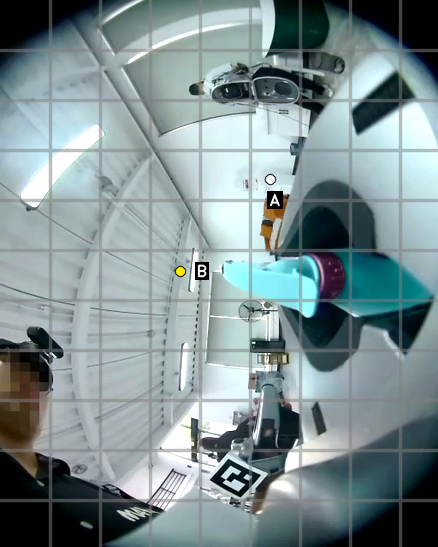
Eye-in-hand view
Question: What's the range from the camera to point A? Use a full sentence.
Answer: In camera coordinates, point A has a depth of 2.15 m.

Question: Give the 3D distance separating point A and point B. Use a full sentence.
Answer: The vector from point A to point B has a length of 2.80 m.

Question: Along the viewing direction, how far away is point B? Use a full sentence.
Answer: In camera coordinates, point B has a depth of 2.98 m.

